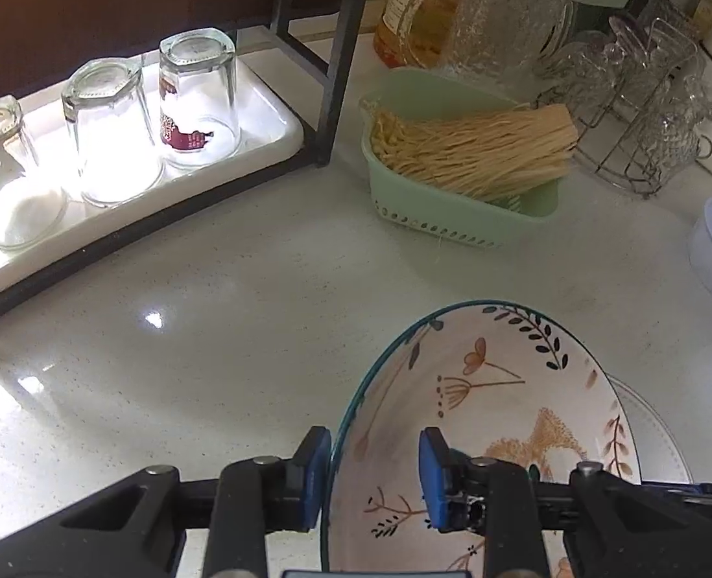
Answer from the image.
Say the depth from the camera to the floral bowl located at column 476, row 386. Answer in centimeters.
19.3cm
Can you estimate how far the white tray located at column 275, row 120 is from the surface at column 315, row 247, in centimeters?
10.7cm
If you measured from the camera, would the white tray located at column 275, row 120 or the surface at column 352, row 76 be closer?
The white tray located at column 275, row 120
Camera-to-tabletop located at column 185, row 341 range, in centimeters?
26.4cm
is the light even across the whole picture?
no, the left side is much brighter
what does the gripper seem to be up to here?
handling a patterned dish
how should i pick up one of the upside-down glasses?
gently, with a light but steady grip
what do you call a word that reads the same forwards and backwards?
it's called a palindrome.
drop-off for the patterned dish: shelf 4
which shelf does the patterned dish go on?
it goes on shelf 4.
